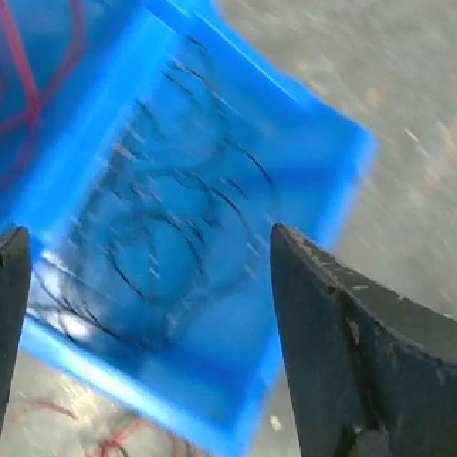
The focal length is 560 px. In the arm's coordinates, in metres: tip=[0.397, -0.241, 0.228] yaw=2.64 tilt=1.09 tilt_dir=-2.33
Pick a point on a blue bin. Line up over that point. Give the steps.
Blue bin: pixel (178, 145)
Going straight down, the gripper lands at: (43, 247)
Offset right in the image ≈ 0.123 m
Offset up in the image ≈ 0.074 m
Image right, in the arm's axes = (cos(yaw), sin(yaw)) = (cos(2.64), sin(2.64)) = (-0.877, 0.481)
Image up, in the arm's axes = (-sin(yaw), cos(yaw)) = (-0.481, -0.877)
Move = offset right * image right + offset up * image up = 0.123 * (-0.877, 0.481) + 0.074 * (-0.481, -0.877) = (-0.143, -0.006) m
Target = tip + move = (0.397, -0.241) + (-0.143, -0.006) = (0.254, -0.247) m
Length of the move = sqrt((-0.143)^2 + (-0.006)^2) = 0.143 m
Lined up already (within 0.02 m)? 0.143 >= 0.02, so no
